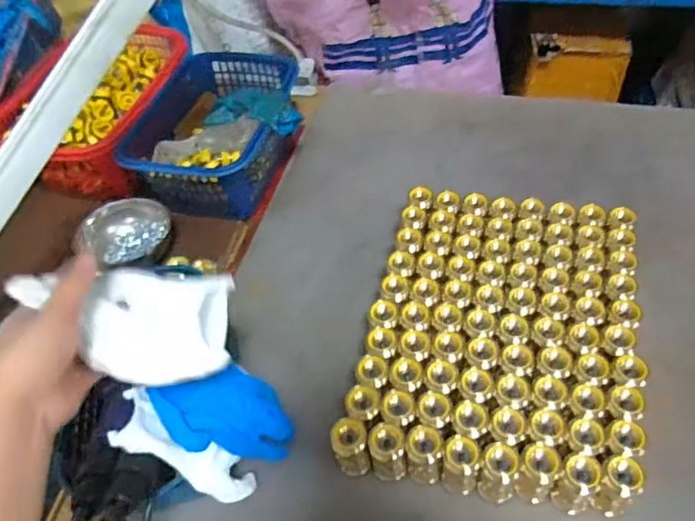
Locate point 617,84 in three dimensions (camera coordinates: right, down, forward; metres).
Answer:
(0.658, -0.429, 1.269)

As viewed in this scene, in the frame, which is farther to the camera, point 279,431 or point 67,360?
point 279,431

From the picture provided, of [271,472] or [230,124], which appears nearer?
[271,472]

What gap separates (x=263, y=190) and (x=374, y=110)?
0.741 feet

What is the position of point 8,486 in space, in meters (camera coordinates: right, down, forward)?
(-0.183, 0.122, 0.299)

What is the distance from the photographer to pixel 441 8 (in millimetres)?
766

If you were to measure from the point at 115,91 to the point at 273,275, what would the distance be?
33.3cm

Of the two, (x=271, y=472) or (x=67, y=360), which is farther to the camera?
(x=271, y=472)

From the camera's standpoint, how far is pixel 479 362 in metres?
0.498

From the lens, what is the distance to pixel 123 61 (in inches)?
32.48

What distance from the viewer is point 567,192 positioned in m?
0.742

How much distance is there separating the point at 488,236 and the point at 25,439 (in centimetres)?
45.2

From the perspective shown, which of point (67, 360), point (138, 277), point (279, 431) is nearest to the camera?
point (67, 360)

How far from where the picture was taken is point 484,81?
0.910 metres

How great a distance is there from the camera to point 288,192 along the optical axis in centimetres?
79.6

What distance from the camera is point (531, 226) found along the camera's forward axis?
1.886ft

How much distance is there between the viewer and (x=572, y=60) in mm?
1266

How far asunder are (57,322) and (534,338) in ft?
1.300

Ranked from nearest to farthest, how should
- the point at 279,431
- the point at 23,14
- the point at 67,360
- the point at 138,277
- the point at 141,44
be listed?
the point at 67,360
the point at 138,277
the point at 279,431
the point at 23,14
the point at 141,44

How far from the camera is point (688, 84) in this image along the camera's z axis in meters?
1.317

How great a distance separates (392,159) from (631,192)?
0.337m

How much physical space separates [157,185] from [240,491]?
1.294 feet

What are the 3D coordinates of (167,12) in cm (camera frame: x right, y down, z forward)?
(-37.3, -51.7, 113.8)
